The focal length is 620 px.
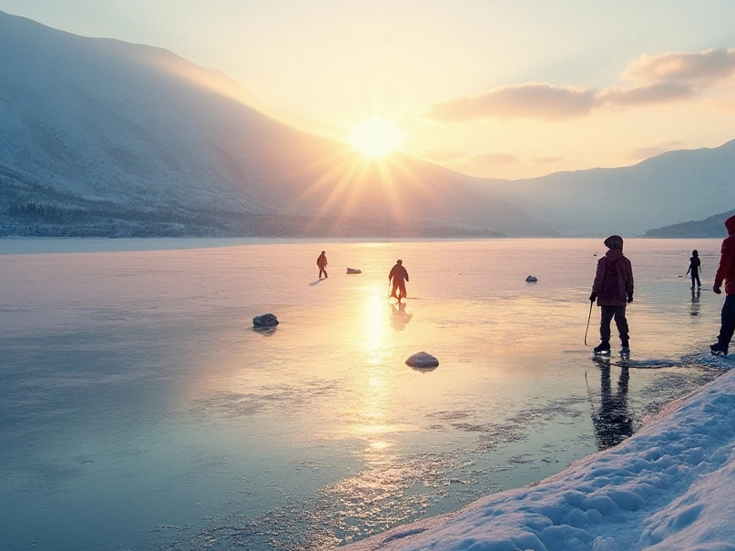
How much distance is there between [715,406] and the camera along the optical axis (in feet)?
22.7

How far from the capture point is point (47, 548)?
5.19 m

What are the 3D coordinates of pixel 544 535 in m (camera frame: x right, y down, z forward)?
(1.23, 1.81, 4.25)

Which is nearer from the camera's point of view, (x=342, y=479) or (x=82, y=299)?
(x=342, y=479)

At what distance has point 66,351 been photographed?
44.5 feet

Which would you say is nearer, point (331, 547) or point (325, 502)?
point (331, 547)

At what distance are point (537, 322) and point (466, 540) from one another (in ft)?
42.2

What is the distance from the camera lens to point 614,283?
11.4 m

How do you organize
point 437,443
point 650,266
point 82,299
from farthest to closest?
point 650,266
point 82,299
point 437,443

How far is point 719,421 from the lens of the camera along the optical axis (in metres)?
6.41

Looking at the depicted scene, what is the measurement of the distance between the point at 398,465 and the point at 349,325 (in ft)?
34.3

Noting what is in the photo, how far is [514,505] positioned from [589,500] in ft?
1.93

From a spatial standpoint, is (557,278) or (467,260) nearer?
(557,278)

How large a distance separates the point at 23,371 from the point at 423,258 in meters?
50.8

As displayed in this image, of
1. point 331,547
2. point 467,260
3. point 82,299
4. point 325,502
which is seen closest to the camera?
point 331,547

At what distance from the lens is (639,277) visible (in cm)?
3309

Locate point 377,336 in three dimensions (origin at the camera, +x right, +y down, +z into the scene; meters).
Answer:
(0.27, 1.49, 15.09)

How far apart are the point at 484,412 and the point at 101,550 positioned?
4957 millimetres

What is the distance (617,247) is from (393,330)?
659 centimetres

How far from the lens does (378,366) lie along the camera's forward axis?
38.1 ft

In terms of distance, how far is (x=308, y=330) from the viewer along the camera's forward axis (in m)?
16.2

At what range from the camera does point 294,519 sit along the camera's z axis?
17.9 feet

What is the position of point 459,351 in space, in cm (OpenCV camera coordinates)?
(196, 159, 1289)
